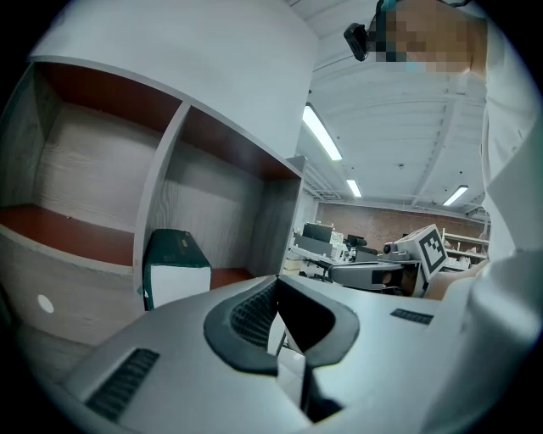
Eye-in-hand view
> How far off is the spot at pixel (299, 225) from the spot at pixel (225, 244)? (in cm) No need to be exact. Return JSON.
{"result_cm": 450}
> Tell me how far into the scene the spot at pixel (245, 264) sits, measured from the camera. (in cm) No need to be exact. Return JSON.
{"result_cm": 36}
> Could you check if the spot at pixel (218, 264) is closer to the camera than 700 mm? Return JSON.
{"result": true}
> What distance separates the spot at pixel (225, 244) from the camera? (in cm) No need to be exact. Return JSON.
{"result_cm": 32}
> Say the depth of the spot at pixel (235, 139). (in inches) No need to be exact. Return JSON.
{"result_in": 7}
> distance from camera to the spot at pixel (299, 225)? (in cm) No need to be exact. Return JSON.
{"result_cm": 466}
